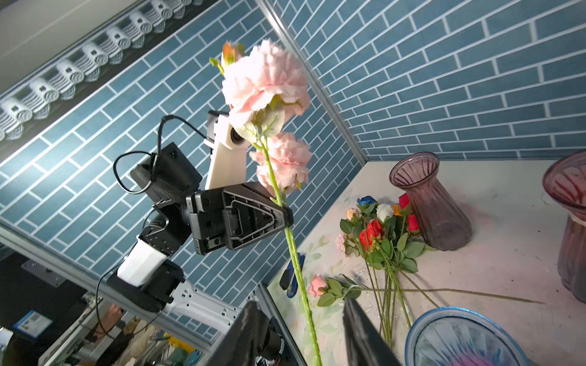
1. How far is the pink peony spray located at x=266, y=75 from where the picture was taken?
From the viewpoint of this photo, the pink peony spray located at x=266, y=75 is 5.8 inches away.
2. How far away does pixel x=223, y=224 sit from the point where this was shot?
Seen from the camera, pixel x=223, y=224 lies at a depth of 8.4 inches.
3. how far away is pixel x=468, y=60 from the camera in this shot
From the lens, pixel x=468, y=60 is about 18.8 inches away.
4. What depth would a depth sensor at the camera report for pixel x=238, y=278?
The z-distance from the camera to pixel x=238, y=278 is 33.4 inches.
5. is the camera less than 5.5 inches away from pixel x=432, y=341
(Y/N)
N
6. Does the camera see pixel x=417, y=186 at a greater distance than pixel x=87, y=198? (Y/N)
N
